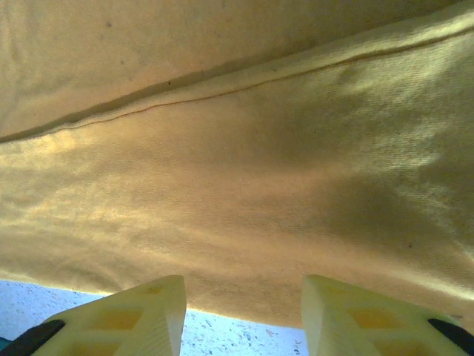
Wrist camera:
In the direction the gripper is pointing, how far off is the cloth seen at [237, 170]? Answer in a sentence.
In the gripper's forward direction, the gap from the tips to the cloth seen at [237, 170] measures 0.041 m.
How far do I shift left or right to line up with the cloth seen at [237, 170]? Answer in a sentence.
The side offset from the fingertips to the cloth seen at [237, 170] works out to 0.002 m to the left.
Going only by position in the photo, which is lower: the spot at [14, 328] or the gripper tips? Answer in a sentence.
The spot at [14, 328] is lower in the photo.
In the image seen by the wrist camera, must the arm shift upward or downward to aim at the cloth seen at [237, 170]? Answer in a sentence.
In image space, the end effector points at the cloth seen at [237, 170] after moving up.
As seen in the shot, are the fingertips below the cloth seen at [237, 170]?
Yes.
